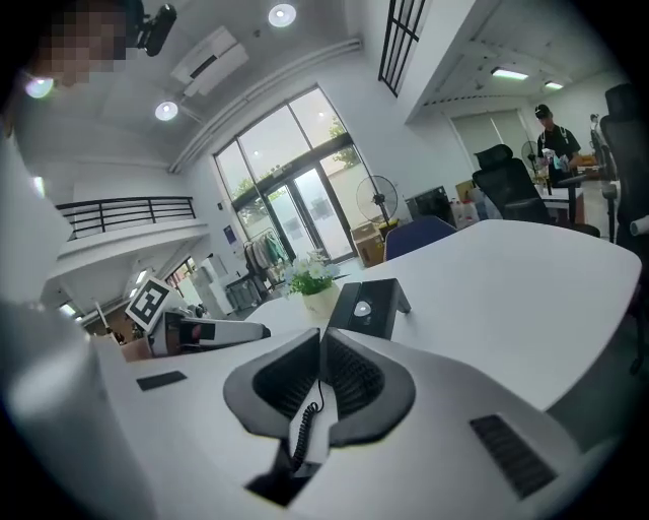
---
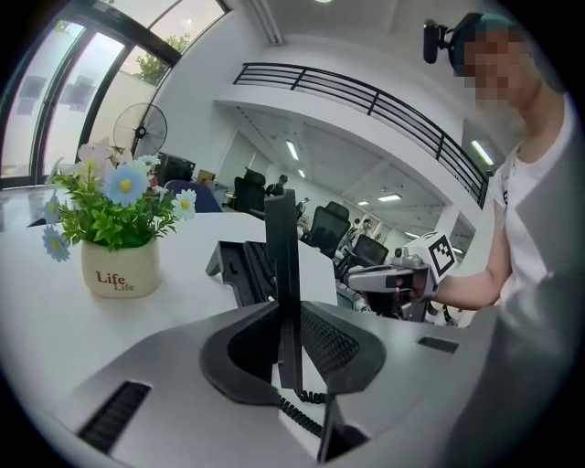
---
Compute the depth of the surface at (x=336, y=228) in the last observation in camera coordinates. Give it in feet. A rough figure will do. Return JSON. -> {"result_ft": 6}
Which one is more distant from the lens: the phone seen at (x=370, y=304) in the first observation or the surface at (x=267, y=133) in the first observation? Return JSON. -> {"result": "surface at (x=267, y=133) in the first observation"}
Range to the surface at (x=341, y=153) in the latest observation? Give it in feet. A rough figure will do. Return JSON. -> {"result_ft": 10}
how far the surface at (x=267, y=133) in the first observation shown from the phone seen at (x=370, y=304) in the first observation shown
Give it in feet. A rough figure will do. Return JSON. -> {"result_ft": 16}
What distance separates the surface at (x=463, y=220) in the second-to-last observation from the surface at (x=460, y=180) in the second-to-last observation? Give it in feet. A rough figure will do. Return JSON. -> {"result_ft": 4}
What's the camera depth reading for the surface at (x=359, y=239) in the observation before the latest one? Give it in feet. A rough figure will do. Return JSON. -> {"result_ft": 10}
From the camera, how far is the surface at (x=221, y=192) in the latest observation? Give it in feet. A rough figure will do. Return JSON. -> {"result_ft": 11}
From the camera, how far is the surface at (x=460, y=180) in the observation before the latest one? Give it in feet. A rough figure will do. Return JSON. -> {"result_ft": 8}
